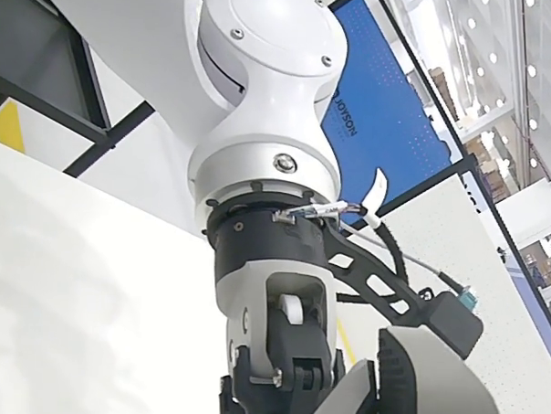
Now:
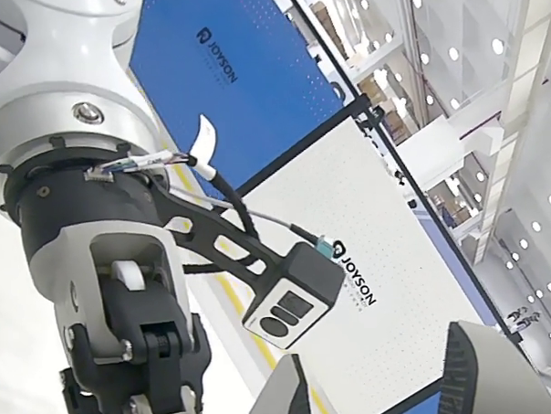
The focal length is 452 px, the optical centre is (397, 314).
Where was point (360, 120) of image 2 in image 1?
[465, 177]
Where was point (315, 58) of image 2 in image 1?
[429, 117]
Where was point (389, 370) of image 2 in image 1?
out of view
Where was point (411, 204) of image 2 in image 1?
[505, 260]
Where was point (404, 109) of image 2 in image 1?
[506, 169]
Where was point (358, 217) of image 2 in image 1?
[453, 267]
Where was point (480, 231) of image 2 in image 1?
out of view
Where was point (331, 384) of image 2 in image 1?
out of view
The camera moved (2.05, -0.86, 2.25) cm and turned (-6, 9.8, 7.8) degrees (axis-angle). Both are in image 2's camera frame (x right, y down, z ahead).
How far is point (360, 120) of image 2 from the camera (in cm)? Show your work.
Same point in image 1: (465, 177)
Lens distortion: small
Without the rotation = (465, 177) rotated by (6, -9.8, -7.8) degrees = (365, 122)
Shift in x = 365 - 360 = 5 px, too small to triangulate
Depth ≈ 141.5 cm
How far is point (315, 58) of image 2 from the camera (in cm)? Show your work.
Same point in image 1: (429, 117)
Lens distortion: small
Without the rotation = (429, 117) rotated by (6, -9.8, -7.8) degrees = (319, 59)
Shift in x = 319 - 315 = 4 px, too small to triangulate
Depth ≈ 143.2 cm
